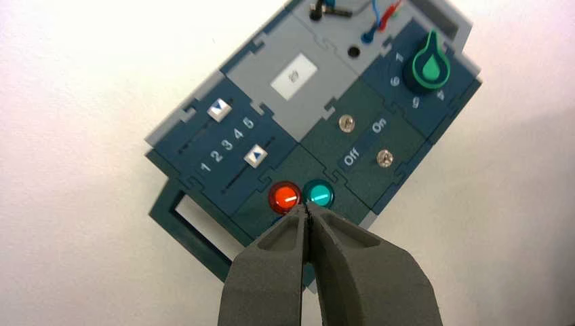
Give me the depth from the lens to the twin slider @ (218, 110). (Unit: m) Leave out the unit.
0.273
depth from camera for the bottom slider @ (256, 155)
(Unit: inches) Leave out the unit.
11.1
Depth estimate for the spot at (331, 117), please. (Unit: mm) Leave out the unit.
302
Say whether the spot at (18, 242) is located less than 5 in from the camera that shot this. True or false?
false
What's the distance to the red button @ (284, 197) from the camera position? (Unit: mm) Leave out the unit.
277
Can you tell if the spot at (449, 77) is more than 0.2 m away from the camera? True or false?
true
